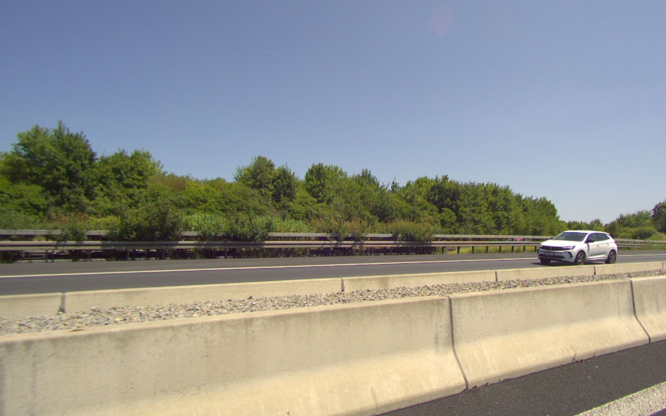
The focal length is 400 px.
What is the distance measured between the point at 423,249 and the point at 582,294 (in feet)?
63.6

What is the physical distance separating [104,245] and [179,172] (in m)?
34.1

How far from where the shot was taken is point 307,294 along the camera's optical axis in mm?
5480

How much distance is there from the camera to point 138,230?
16.4 meters

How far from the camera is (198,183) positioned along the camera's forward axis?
1747 inches

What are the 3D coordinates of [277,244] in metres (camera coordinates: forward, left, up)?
(19.48, 2.67, -1.72)

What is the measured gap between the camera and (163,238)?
1684cm

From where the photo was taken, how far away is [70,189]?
36361 mm

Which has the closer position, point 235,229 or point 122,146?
point 235,229

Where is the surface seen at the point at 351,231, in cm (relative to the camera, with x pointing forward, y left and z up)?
(2150, -102, -122)

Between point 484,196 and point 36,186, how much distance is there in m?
69.2

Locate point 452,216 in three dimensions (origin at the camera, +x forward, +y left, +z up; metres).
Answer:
(66.55, -20.16, -1.43)

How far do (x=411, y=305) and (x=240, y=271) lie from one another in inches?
373

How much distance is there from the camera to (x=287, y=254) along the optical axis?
18692 millimetres

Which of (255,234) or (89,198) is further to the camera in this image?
(89,198)

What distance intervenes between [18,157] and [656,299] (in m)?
44.2

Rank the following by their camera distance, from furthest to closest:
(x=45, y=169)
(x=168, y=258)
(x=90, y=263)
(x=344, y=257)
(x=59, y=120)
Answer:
(x=59, y=120) > (x=45, y=169) > (x=344, y=257) > (x=168, y=258) > (x=90, y=263)

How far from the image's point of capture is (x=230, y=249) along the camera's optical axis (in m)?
19.1

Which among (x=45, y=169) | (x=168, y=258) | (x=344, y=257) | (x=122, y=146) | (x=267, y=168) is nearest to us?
(x=168, y=258)

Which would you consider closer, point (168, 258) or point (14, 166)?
point (168, 258)

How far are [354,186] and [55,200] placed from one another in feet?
113

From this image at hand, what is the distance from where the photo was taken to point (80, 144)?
126 feet

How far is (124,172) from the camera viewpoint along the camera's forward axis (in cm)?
4053
